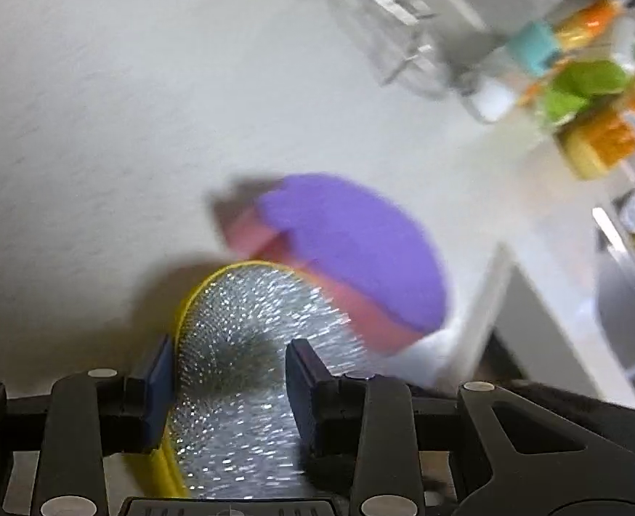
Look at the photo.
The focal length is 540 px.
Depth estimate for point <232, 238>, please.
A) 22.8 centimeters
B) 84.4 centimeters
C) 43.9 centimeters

A

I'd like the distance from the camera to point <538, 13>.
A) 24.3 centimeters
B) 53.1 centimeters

B

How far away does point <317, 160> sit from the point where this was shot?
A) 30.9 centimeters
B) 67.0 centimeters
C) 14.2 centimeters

A

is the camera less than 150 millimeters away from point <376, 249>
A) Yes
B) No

B

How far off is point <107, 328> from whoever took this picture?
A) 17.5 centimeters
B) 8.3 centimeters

A

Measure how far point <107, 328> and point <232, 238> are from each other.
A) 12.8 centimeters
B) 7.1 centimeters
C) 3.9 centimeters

B

